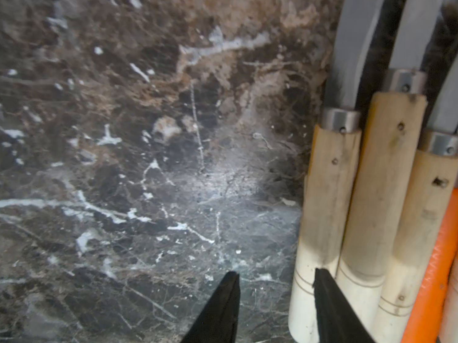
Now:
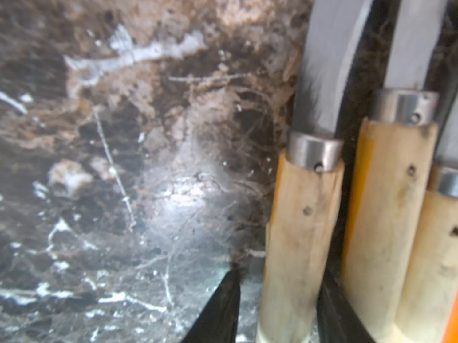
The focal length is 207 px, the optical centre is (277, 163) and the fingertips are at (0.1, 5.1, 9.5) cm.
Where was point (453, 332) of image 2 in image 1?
[433, 282]
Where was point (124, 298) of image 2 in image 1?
[186, 228]
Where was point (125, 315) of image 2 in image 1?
[184, 242]
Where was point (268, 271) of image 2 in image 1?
[305, 209]
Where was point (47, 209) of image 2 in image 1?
[147, 151]
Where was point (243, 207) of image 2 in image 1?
[282, 162]
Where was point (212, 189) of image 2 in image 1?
[261, 146]
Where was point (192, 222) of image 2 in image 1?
[244, 171]
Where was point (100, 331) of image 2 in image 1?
[163, 254]
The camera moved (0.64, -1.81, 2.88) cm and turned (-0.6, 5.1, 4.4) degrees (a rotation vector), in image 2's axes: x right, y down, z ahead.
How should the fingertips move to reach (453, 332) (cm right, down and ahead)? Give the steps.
Same point in image 1: (433, 282)
Lens distortion: small
Corrected for the turn = (433, 282) rotated by (0.6, -5.1, -4.4) degrees = (413, 261)
Parallax in y = 261 - 332 = -71 px
Pixels from centre = 261 - 163 = 98 px
Depth = (focal length × move down - pixels from centre × move ahead) / parallax = (207 × (-1.81) - 98 × 2.88) / (-71) = (-374.67 - 282.24) / (-71) = -656.91 / (-71) = 9.3 cm
Right of the camera ≈ 7.9 cm
Down from the camera ≈ 7.1 cm
From the fingertips = (right, down, depth) - fingertips = (7.9, 7.1, 9.3) - (0.1, 5.1, 9.5) = (7.8, 2.0, -0.2) cm
Between the fingers? no
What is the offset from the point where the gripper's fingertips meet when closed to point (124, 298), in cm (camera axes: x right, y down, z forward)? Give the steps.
Same point in image 1: (186, 228)
Lens distortion: small
Corrected for the turn = (186, 228) rotated by (0.6, -5.1, -4.4) degrees = (169, 236)
Parallax in y = 236 - 298 = -62 px
Pixels from centre = 236 - 163 = 73 px
Depth = (focal length × move down - pixels from centre × move ahead) / parallax = (207 × (-1.81) - 73 × 2.88) / (-62) = (-374.67 - 210.24) / (-62) = -584.91 / (-62) = 9.4 cm
Right of the camera ≈ -7.0 cm
Down from the camera ≈ 5.8 cm
From the fingertips = (right, down, depth) - fingertips = (-7.0, 5.8, 9.4) - (0.1, 5.1, 9.5) = (-7.1, 0.7, -0.1) cm
Between the fingers? no
